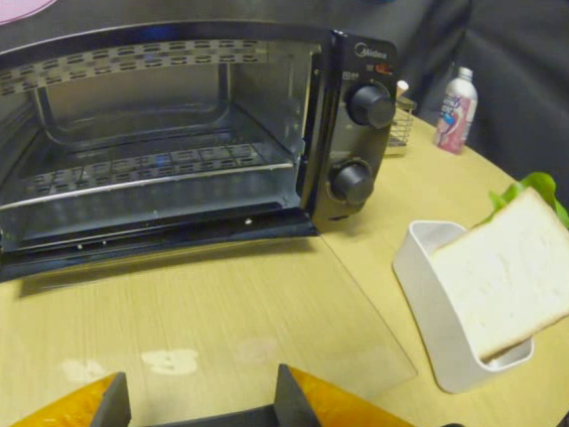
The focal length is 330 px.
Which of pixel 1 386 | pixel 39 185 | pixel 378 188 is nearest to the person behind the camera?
pixel 1 386

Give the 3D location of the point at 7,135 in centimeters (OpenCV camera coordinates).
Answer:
(-22.6, -8.9, 20.1)

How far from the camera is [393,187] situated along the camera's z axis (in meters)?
0.402

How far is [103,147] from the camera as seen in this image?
12.67 inches

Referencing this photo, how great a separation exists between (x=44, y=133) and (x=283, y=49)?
0.283 meters

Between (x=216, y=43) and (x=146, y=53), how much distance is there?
42mm

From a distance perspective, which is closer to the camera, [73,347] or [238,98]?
[73,347]

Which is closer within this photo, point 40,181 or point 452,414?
point 452,414

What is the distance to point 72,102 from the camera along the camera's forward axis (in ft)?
0.959

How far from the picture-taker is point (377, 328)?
21.3 centimetres

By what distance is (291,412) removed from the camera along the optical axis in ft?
0.356

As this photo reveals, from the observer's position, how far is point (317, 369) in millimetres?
180

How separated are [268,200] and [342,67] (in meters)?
0.135

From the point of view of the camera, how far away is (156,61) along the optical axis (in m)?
0.179

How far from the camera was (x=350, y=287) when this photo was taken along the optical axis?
246 millimetres

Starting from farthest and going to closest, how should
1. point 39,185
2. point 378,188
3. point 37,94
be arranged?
point 378,188, point 37,94, point 39,185

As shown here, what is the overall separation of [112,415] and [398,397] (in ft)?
0.536

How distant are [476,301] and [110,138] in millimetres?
397

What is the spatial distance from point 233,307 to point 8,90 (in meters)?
0.227

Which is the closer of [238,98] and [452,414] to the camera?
[452,414]

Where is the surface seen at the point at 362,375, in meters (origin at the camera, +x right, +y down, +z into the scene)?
(0.054, 0.111, 0.179)

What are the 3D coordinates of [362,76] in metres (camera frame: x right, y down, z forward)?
(0.059, -0.109, 0.207)

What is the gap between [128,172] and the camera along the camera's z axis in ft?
0.797
